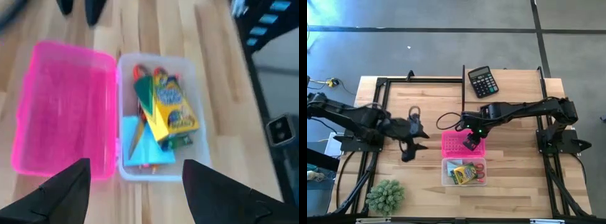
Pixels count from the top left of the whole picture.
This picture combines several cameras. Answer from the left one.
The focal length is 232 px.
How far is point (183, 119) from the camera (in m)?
0.334
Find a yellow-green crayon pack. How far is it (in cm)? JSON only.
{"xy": [171, 107], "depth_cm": 33.8}
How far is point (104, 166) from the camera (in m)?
0.350
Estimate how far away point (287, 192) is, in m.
0.377
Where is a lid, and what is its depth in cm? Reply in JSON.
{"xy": [65, 117], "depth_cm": 37.5}
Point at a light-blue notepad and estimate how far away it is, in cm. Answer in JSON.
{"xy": [141, 148], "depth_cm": 34.4}
